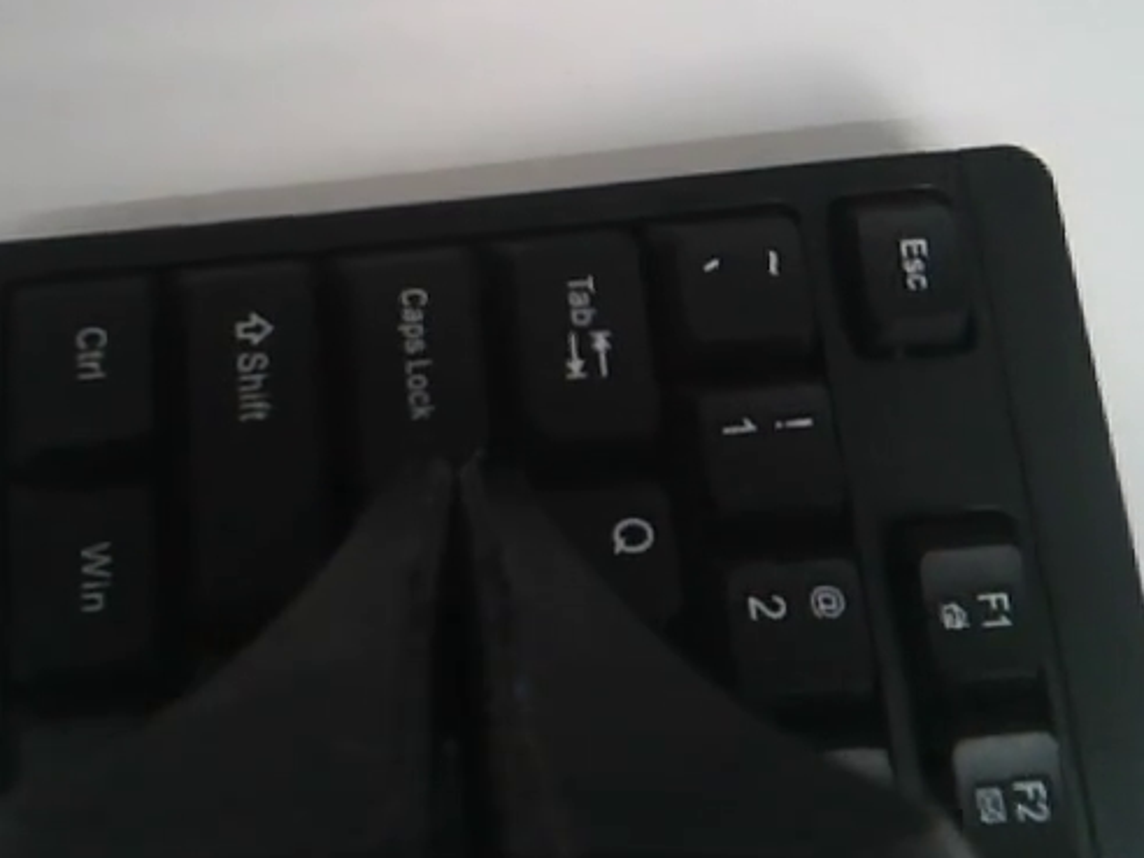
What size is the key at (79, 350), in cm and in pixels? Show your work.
True span ~ 1.9 cm
Edge pixels: (78, 285), (81, 450)
Span in the image = sqrt((81 - 78)**2 + (450 - 285)**2) = 165 px
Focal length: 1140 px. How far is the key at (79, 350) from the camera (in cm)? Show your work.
Distance = focal length * true span / span in the image = 1140 * 1.9 / 165 = 13.1 cm
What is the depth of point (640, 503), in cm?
12.6
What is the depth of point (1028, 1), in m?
0.16
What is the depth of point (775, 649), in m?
0.12
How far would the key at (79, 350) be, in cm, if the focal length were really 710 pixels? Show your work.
Distance = focal length * true span / span in the image = 710 * 1.9 / 165 = 8.2 cm
